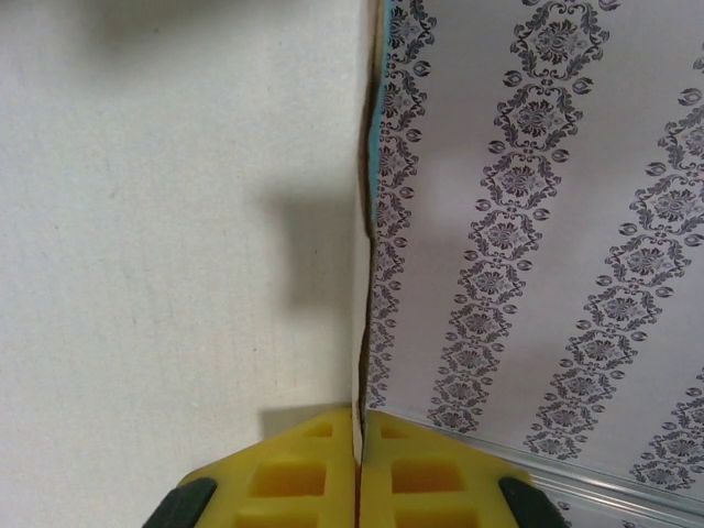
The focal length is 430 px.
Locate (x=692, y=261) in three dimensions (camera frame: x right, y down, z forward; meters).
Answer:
(0.318, -0.007, 0.400)

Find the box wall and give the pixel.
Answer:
(363, 264)

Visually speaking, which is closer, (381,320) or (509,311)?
(509,311)

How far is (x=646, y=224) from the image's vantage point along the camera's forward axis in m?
0.395

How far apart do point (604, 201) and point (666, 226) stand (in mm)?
59

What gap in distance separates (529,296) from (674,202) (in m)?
0.157

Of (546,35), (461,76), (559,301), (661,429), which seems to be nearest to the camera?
(546,35)

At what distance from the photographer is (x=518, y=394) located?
0.549 meters

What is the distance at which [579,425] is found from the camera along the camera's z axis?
0.547 m

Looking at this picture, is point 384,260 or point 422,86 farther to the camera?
point 384,260

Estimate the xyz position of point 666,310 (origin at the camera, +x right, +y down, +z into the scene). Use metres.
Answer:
(0.317, 0.042, 0.433)

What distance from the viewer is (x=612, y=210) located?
15.60 inches

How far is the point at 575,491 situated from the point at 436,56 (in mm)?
569

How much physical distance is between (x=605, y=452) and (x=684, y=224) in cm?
33.0

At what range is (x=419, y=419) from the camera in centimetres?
62.9

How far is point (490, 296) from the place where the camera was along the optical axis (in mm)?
484

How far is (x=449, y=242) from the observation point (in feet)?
1.516

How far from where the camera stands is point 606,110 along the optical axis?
35.5cm
